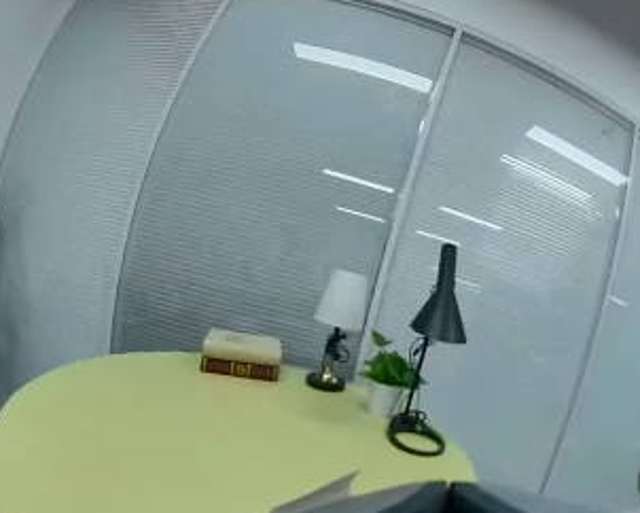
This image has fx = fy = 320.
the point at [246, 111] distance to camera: 1.424 m.
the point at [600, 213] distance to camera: 1.193 m.
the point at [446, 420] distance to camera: 1.183 m.
